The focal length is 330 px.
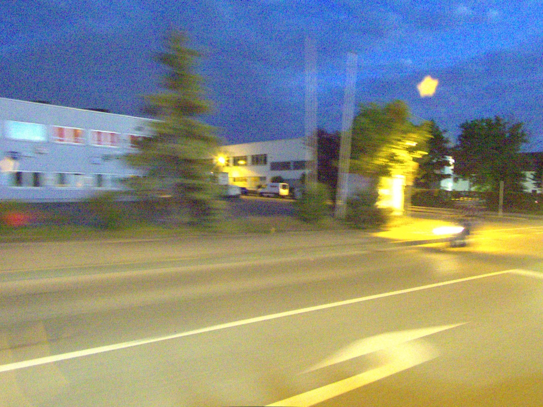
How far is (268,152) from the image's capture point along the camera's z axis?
62.8 m

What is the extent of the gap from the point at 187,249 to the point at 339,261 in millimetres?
3829

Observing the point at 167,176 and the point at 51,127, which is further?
the point at 51,127

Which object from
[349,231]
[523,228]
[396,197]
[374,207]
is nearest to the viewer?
[349,231]

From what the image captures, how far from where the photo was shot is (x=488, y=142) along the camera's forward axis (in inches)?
1580

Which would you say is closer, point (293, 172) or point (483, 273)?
point (483, 273)

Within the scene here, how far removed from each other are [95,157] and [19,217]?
62.1 feet

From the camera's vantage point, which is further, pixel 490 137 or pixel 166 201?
pixel 490 137

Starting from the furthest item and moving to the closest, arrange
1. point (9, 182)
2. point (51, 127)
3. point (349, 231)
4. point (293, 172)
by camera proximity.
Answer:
point (293, 172) → point (51, 127) → point (9, 182) → point (349, 231)

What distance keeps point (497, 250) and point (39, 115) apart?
26.9 meters

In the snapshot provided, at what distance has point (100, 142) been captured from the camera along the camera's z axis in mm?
25257

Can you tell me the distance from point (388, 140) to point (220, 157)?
28.9 feet

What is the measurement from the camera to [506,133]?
4399 centimetres

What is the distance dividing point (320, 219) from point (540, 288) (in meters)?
7.85

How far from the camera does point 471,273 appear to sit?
23.8ft

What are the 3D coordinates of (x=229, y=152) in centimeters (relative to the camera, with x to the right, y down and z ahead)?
(-134, -155, 1054)

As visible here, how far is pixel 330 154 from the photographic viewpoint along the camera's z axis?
1058 inches

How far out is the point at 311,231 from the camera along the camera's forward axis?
12534mm

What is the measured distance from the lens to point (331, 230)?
13.0 metres

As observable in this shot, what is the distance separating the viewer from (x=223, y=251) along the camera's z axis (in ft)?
27.6

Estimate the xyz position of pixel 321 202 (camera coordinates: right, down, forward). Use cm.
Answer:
(197, -3, 1336)

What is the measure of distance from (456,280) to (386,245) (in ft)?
14.9

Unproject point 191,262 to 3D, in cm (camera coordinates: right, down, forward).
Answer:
(-177, 124, 735)
